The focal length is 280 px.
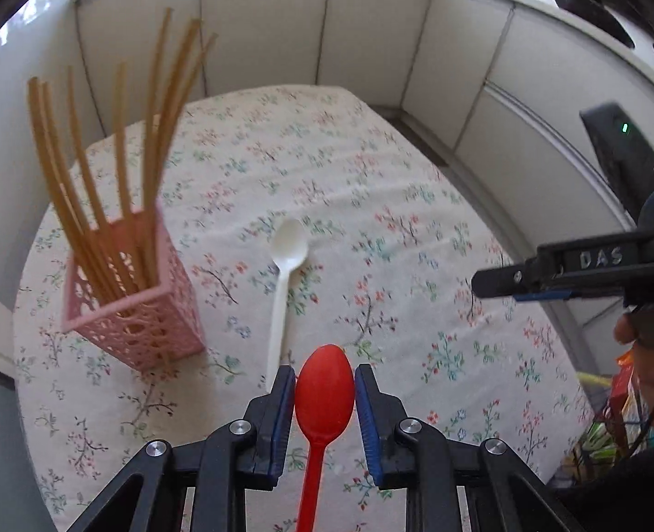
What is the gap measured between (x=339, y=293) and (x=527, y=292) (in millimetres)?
162

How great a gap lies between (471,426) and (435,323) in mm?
104

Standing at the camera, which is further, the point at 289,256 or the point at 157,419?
the point at 289,256

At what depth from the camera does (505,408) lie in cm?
20.7

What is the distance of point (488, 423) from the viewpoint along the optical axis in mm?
198

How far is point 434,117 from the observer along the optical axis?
95.4 cm

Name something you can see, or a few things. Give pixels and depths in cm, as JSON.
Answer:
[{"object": "red spoon", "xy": [324, 394], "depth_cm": 10.2}]

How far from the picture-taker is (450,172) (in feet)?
3.26

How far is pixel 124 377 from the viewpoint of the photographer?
0.18 metres

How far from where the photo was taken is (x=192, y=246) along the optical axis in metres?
0.27

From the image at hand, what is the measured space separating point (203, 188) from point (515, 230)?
0.89 metres

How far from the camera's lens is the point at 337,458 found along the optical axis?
0.17 metres

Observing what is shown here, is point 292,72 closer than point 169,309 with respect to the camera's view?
No

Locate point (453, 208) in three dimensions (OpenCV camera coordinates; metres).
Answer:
(0.167, -0.079, 0.347)

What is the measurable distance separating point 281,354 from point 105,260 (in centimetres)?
15.5

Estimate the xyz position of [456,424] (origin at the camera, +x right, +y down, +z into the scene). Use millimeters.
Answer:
(113, 132, 197)

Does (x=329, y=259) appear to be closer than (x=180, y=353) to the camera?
No

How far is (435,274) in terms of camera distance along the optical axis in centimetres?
28.3
